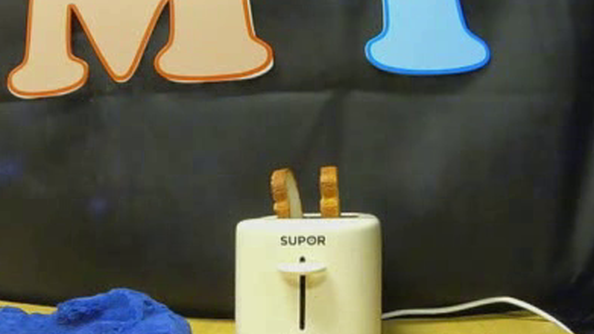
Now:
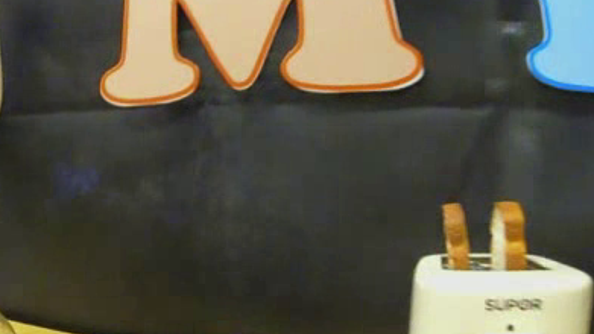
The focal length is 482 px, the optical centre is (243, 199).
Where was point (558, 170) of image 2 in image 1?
[394, 143]
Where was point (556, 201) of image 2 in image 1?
[392, 169]
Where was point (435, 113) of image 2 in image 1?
[286, 97]
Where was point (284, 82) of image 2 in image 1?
[157, 75]
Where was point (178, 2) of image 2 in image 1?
[72, 9]
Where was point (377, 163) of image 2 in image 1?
[233, 141]
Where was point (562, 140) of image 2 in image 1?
[398, 117]
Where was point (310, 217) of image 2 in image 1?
[179, 188]
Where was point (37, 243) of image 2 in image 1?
out of view
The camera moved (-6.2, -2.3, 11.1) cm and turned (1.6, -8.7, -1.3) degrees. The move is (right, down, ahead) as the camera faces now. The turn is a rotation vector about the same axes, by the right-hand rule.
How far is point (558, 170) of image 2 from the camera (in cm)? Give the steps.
In image 1: (394, 143)
Lens distortion: too large to triangulate
Estimated depth ≈ 44.2 cm
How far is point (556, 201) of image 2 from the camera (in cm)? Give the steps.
In image 1: (392, 169)
Lens distortion: too large to triangulate
Estimated depth ≈ 44.4 cm
